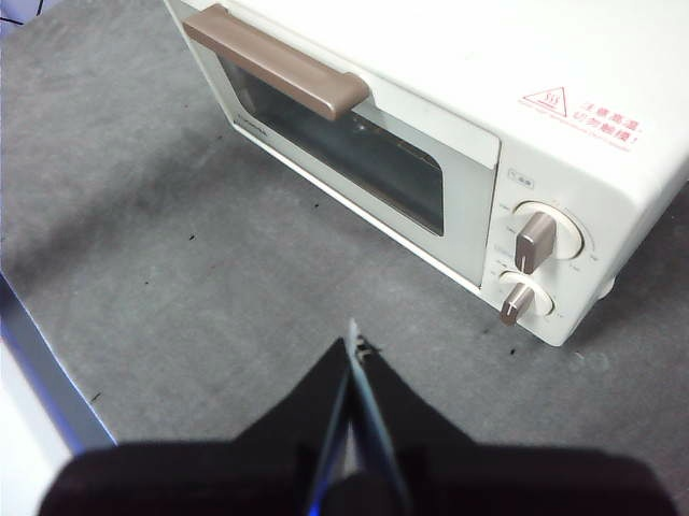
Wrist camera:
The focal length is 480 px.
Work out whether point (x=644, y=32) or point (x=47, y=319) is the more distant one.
point (x=47, y=319)
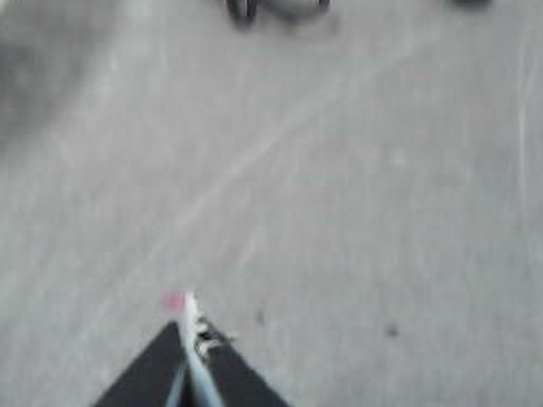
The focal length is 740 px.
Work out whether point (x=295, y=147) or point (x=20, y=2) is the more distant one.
point (x=20, y=2)
